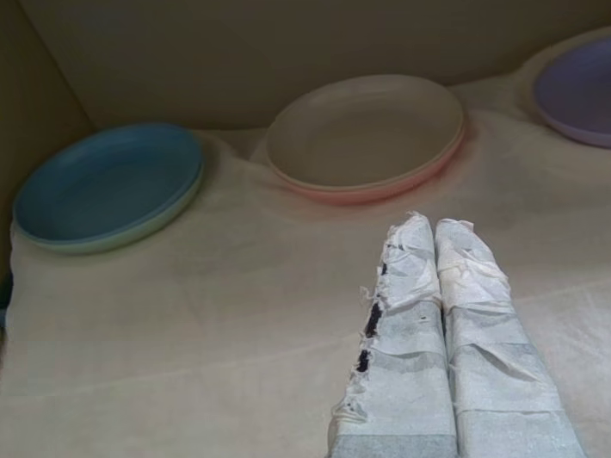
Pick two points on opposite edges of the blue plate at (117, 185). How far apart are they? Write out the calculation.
True span ≈ 19.6 cm
Endpoints: (20, 230), (201, 148)
Span in the image = √((201 - 20)² + (230 - 148)²) = 199 px
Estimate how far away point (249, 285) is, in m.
0.491
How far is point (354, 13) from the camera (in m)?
0.674
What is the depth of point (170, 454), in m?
0.471
